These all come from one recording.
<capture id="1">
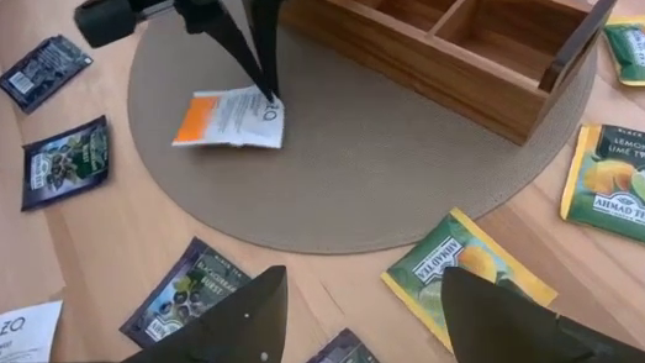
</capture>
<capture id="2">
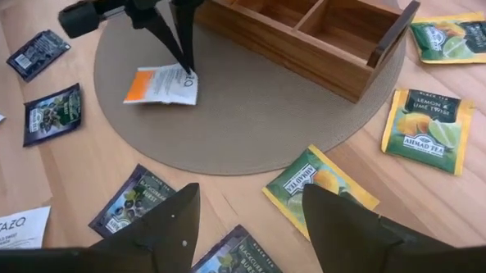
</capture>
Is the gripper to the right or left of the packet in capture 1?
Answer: Left
